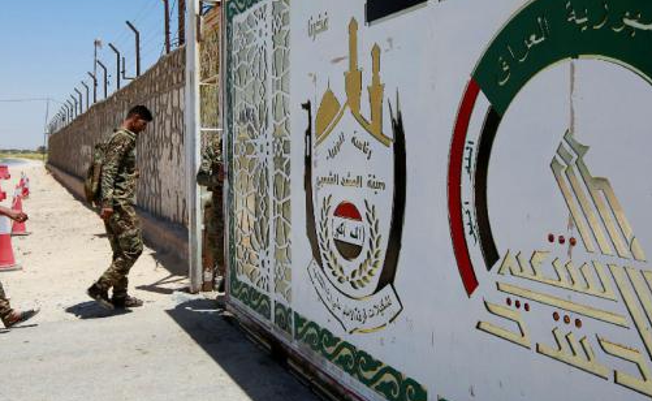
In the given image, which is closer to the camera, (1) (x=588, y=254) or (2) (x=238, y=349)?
(1) (x=588, y=254)

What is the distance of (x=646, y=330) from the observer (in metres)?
1.73

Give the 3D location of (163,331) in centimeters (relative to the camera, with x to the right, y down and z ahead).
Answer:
(-125, 100, 511)

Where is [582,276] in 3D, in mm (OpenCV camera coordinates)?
(771, 229, 1915)

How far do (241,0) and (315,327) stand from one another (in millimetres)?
2545

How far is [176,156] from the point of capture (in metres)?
9.40

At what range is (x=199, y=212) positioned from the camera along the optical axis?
6247 mm

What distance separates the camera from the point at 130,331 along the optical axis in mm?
5118

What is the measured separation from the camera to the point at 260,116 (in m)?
4.50

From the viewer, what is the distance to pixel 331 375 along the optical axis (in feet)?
11.7

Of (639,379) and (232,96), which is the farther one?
(232,96)

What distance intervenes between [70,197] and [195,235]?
1543cm

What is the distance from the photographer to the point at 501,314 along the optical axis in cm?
227

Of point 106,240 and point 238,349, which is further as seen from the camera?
point 106,240

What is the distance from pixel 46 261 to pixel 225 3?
5151 millimetres

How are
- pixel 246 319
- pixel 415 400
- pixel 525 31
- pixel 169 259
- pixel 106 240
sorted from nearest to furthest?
pixel 525 31 → pixel 415 400 → pixel 246 319 → pixel 169 259 → pixel 106 240

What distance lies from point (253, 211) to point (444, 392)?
243cm

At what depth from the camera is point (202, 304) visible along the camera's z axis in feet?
19.7

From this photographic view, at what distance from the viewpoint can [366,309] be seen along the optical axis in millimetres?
3220

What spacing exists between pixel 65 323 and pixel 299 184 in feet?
8.76

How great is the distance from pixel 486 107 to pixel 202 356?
2972mm

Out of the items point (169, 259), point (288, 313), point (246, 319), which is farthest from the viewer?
point (169, 259)

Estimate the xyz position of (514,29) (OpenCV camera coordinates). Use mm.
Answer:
(639, -579, 2130)
